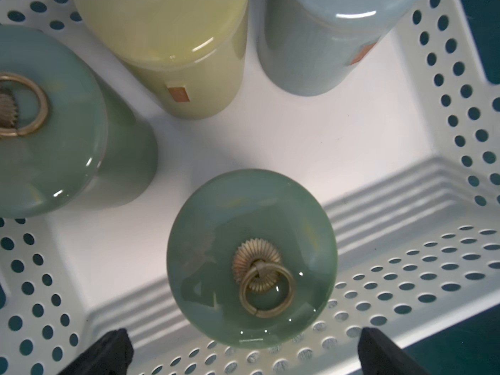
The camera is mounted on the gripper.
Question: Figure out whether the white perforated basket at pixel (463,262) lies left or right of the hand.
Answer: right

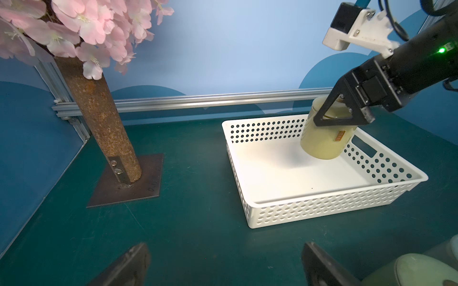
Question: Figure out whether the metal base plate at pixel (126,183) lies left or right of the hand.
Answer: left

